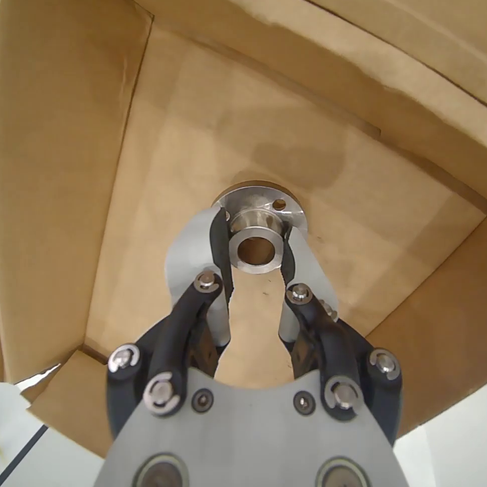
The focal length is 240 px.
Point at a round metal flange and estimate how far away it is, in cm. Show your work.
Position in the image: (262, 209)
Edges: (252, 182), (276, 267)
Size in pixels = sqrt((276 - 252)^2 + (267 - 182)^2) = 88 px
Actual size: about 4.7 cm
Depth = focal length * actual size / size in pixels = 240 * 4.7 / 88 = 12.8 cm
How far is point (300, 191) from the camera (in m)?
0.135
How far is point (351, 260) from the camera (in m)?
0.143
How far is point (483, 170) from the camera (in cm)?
7.2
